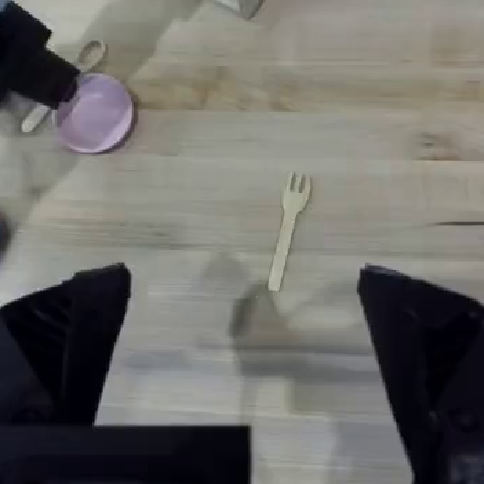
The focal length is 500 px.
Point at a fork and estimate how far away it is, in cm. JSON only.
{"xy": [286, 228], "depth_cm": 46.3}
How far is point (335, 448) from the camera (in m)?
0.438
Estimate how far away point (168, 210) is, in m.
0.478
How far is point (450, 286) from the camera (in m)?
0.449
